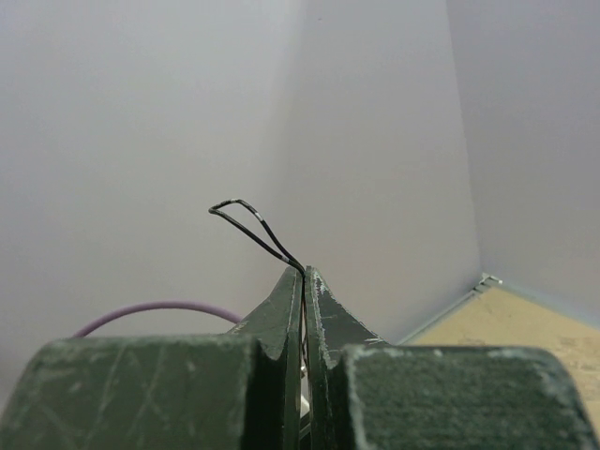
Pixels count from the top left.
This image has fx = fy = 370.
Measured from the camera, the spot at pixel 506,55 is 0.684 metres away.
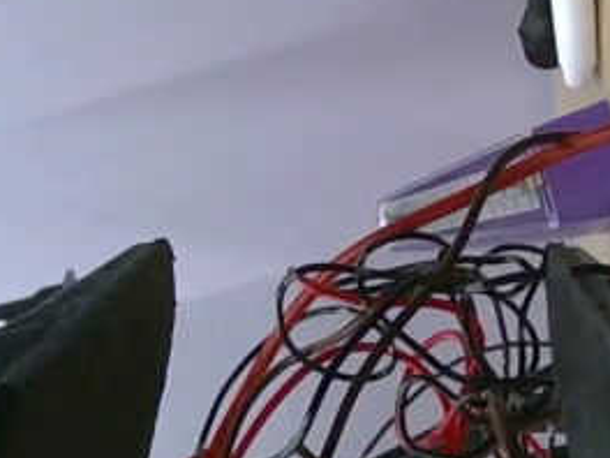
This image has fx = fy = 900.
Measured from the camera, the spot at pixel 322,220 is 1.022 metres away.
